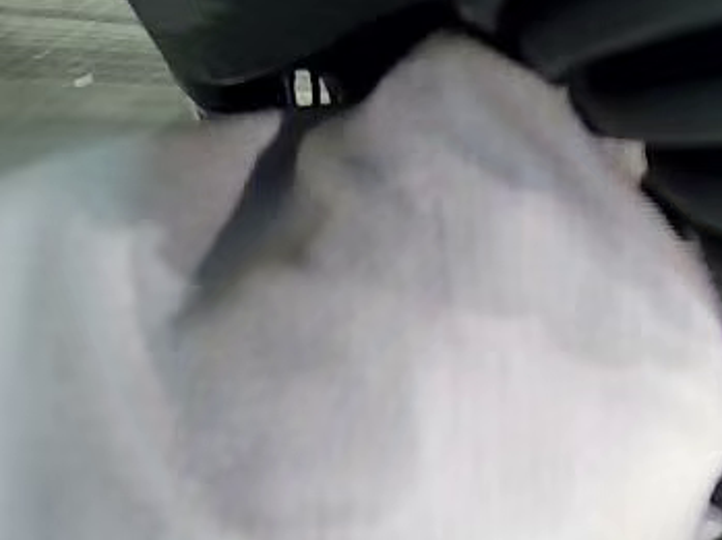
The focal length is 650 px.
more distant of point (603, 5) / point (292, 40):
point (292, 40)
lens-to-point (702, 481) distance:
67mm
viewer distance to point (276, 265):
64mm
